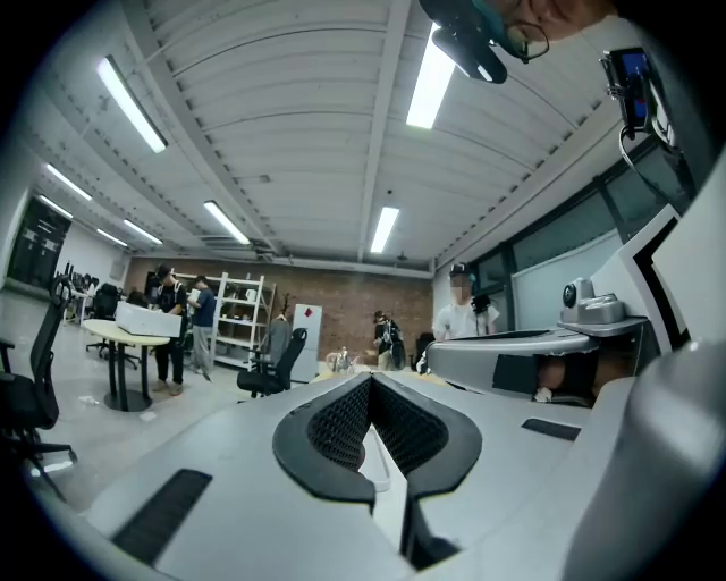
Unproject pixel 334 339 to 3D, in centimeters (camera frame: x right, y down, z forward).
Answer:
(-75.9, 112.7, 364.7)

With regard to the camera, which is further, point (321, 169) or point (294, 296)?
point (294, 296)

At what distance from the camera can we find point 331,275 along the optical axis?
396.2 centimetres

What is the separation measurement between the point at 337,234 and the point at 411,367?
3.211 m

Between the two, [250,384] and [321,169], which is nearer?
[250,384]

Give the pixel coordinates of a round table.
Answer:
(123, 335)

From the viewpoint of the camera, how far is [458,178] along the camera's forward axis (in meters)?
1.670

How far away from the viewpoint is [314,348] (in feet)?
9.893

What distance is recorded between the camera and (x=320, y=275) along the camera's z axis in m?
3.929

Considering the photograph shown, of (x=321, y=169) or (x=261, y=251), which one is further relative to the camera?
(x=261, y=251)

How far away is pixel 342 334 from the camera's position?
12.118 feet

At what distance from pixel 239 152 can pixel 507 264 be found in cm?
385.5

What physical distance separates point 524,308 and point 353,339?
10.479ft

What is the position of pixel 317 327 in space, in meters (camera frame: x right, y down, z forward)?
(-0.965, 0.727, 3.101)

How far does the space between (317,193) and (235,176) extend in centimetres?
116.3

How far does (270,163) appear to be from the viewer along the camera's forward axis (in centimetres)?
160.5

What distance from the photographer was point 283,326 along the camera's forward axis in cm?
303.2

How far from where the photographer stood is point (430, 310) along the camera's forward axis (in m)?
4.059
